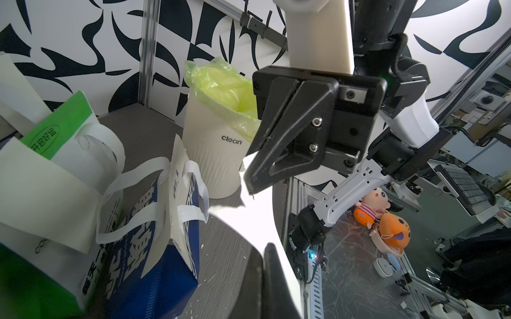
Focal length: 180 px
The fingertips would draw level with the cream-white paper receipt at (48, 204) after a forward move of 86mm.
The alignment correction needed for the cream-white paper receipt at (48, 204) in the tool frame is 228mm left and 44mm down.
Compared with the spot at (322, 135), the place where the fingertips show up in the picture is lower.
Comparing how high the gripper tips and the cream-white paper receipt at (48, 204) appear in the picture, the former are lower.
